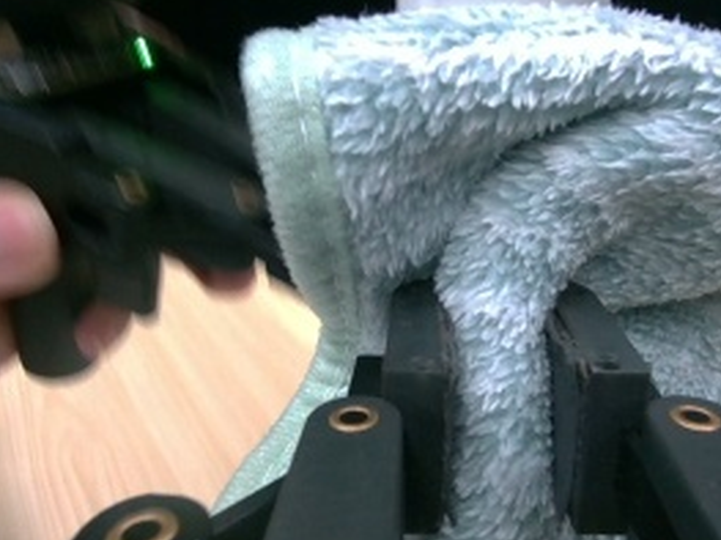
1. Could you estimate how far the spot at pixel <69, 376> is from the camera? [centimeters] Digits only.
20.5
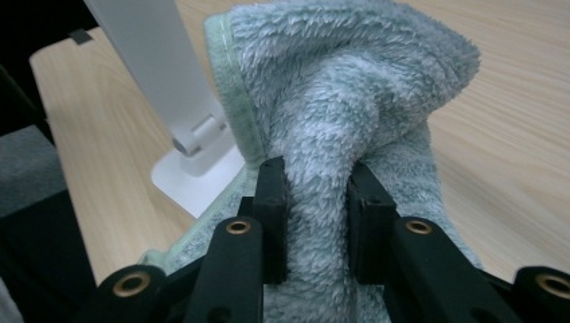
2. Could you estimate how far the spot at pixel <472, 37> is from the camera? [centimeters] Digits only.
29.2
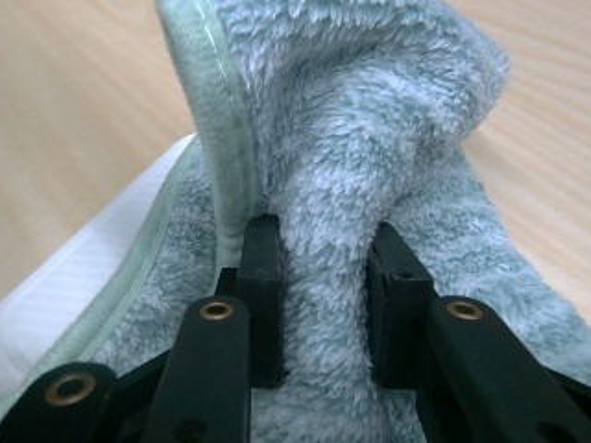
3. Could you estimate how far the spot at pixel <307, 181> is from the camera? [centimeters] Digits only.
8.7
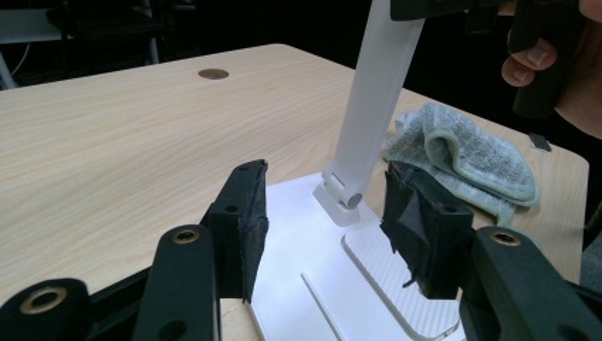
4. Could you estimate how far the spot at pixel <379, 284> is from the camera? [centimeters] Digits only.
21.0
